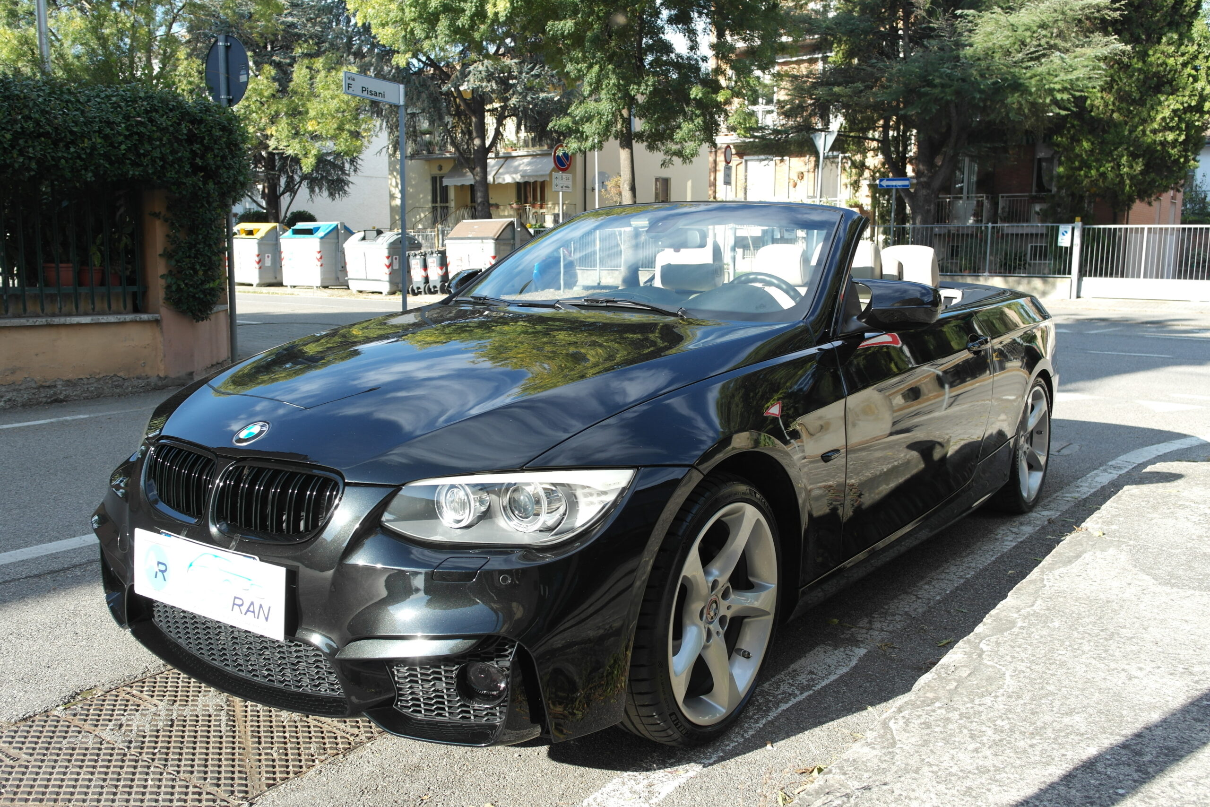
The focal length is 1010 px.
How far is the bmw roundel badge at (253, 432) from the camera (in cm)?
220.5
